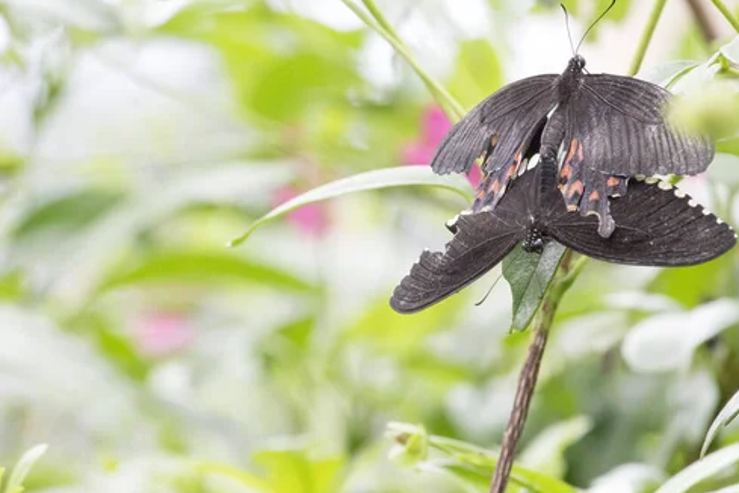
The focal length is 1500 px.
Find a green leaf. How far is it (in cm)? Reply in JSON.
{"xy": [358, 186], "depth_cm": 40.2}
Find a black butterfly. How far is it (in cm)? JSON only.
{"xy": [550, 220], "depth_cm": 35.9}
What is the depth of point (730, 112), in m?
0.305
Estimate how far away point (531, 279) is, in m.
0.360
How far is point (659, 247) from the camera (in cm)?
35.3
